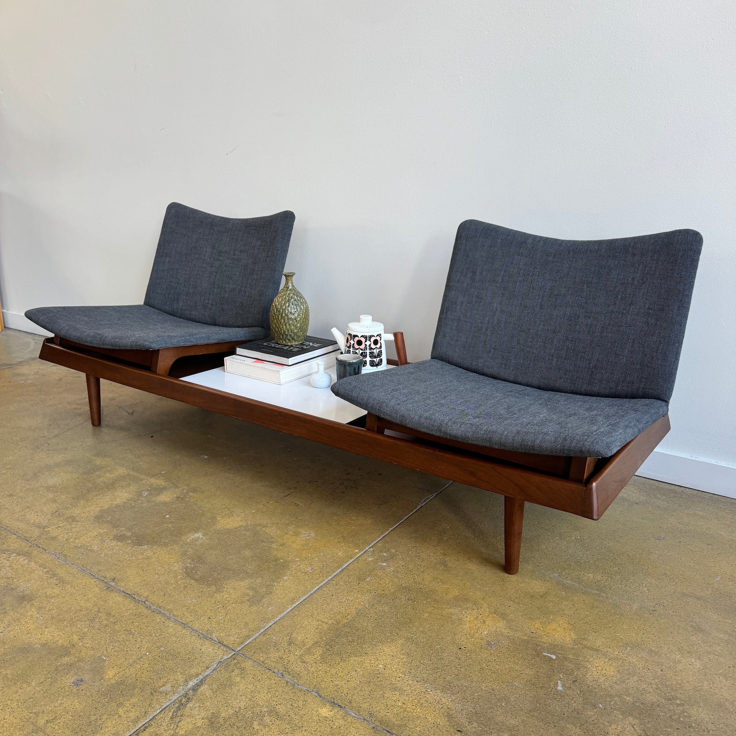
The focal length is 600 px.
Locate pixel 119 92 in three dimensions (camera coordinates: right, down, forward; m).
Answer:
(-1.21, -1.35, 2.95)

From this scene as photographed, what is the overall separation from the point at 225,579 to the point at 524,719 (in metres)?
0.72

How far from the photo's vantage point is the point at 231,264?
96.8 inches

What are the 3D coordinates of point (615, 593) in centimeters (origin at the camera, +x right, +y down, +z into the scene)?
(58, 53, 142)

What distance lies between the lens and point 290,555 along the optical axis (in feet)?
5.03

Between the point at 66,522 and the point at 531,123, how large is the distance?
186 cm

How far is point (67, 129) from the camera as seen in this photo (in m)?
3.18

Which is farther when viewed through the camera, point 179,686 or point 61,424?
point 61,424

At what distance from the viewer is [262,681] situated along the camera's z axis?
1131 mm

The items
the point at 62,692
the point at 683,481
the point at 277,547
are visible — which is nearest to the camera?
the point at 62,692

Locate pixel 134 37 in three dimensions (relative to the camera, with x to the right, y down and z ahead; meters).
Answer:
(-1.10, -1.55, 2.83)

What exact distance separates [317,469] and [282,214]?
102 cm

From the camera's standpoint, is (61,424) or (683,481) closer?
(683,481)

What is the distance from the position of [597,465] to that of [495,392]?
41 cm

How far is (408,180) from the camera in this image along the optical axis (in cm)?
225

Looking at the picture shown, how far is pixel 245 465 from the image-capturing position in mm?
2053

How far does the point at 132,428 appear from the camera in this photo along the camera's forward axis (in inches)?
92.0

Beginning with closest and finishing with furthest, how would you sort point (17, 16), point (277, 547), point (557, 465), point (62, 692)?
point (62, 692), point (557, 465), point (277, 547), point (17, 16)

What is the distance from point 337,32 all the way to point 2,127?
2.33 metres

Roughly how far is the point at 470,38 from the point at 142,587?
1.94m

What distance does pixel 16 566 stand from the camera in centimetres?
146

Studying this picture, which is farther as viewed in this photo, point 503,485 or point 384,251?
point 384,251

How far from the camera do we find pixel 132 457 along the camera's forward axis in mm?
2088
